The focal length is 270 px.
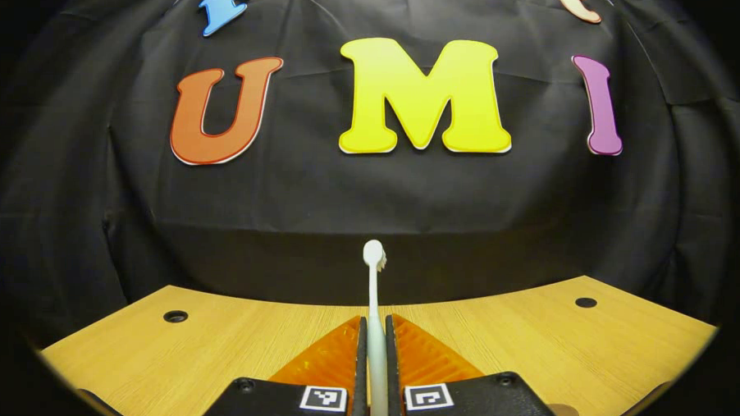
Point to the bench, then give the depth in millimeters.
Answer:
(185,354), 253 millimeters

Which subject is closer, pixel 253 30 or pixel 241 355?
pixel 241 355

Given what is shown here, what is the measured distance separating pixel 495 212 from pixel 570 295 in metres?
0.283

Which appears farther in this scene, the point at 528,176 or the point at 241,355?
the point at 528,176

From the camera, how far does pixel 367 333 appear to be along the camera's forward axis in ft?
0.402

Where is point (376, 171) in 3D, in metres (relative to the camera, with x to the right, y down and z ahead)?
(0.013, -0.076, 0.483)

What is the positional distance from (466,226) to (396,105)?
0.303 meters

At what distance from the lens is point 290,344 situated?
0.336 metres

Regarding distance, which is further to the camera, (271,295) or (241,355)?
(271,295)

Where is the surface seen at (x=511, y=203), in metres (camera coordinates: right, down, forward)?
(0.288, -0.011, 0.480)

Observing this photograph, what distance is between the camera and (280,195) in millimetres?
478

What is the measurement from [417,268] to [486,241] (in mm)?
149

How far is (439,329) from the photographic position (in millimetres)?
380

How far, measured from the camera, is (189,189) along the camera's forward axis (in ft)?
1.555

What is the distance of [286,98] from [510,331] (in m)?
0.655

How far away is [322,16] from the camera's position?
1.602 ft

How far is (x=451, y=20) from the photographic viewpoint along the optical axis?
49.0 centimetres

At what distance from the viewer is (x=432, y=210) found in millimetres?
478

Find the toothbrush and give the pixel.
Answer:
(373, 288)
